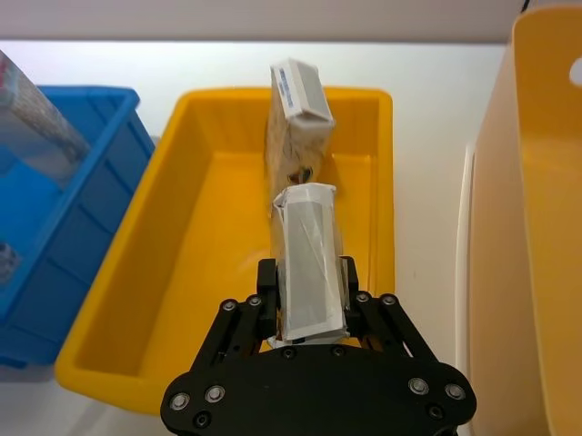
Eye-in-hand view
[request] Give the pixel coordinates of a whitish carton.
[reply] (308, 246)
